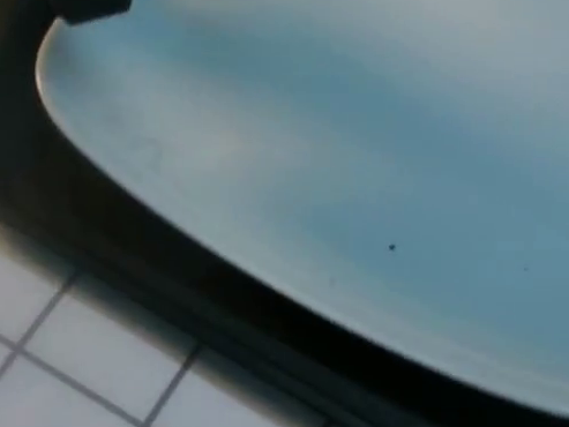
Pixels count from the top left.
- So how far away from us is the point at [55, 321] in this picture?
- approx. 34.1 cm
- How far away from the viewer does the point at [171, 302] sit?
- approx. 33.8 cm
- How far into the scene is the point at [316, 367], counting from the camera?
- approx. 33.1 cm
